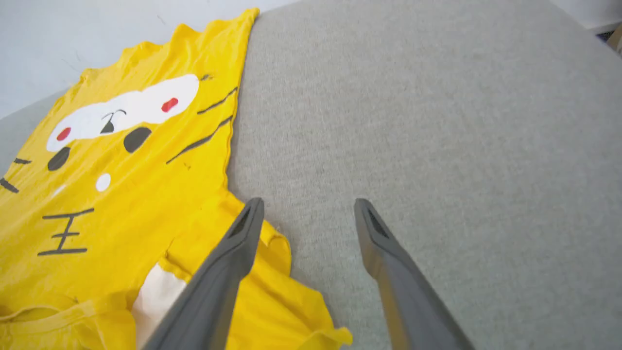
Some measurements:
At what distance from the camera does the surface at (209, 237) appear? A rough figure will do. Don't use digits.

seven inches

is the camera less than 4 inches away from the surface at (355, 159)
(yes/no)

no

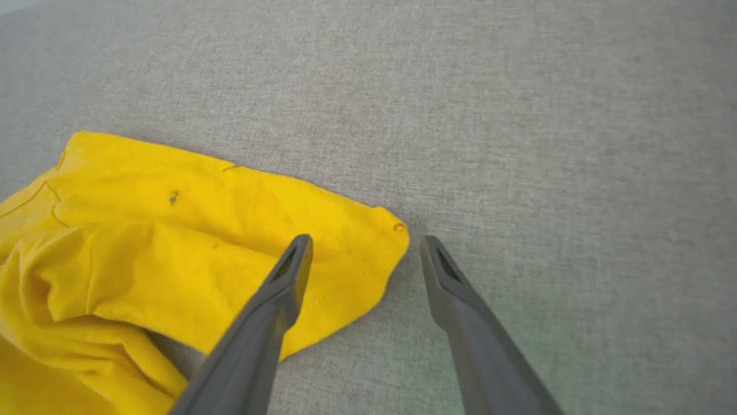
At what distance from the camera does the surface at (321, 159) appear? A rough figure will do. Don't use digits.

six inches

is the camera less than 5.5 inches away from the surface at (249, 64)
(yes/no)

no

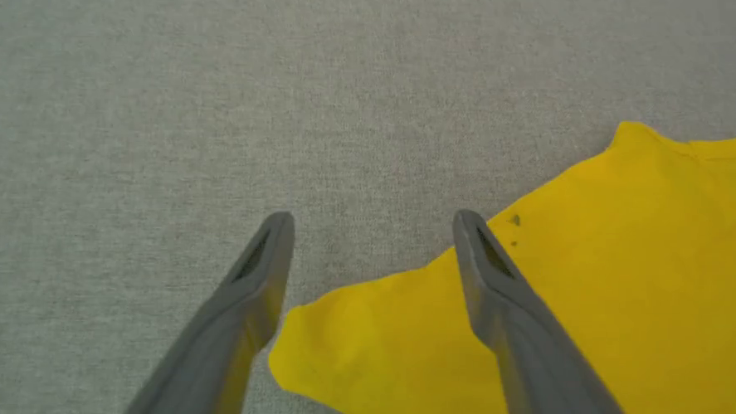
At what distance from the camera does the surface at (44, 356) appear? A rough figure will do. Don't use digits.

six inches

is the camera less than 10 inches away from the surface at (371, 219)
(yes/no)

yes

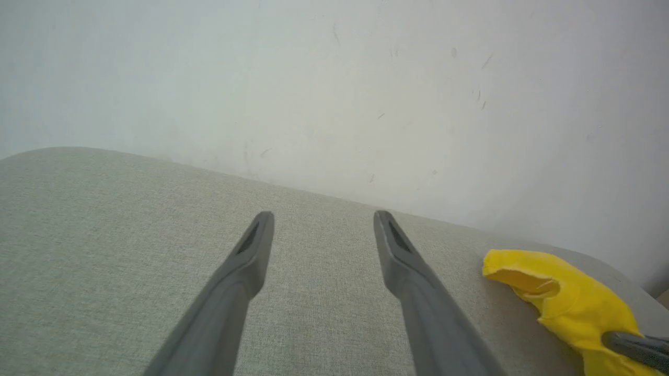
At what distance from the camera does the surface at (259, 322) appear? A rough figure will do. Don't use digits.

seven inches

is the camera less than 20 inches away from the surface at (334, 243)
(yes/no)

yes

